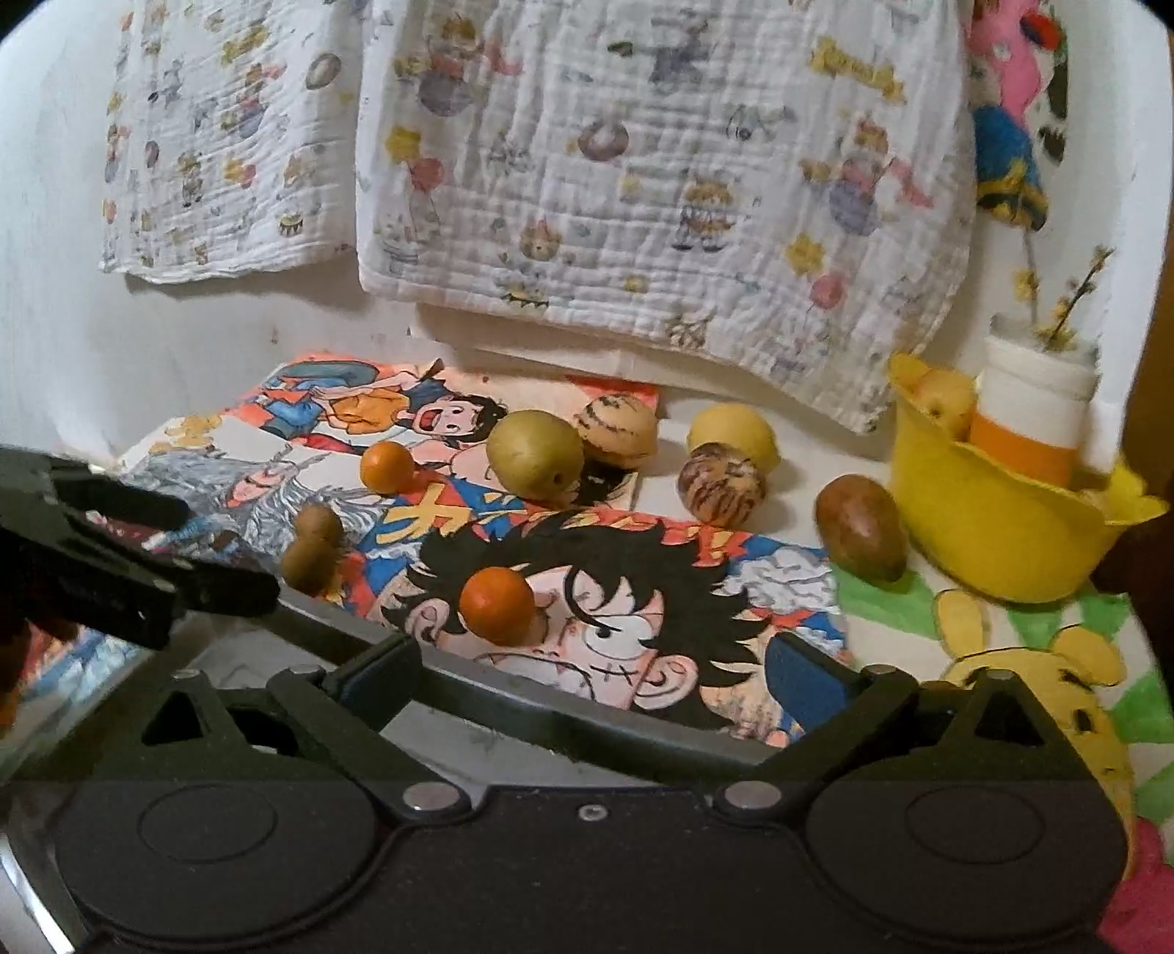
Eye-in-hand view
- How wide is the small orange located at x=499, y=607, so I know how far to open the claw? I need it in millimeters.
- About 34mm.
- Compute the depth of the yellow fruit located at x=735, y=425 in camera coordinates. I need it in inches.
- About 13.8in.
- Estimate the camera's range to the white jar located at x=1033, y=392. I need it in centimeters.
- About 23.3cm.
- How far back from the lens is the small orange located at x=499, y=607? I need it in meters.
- About 0.233m.
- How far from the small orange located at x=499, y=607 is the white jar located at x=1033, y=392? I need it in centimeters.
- About 30.9cm.
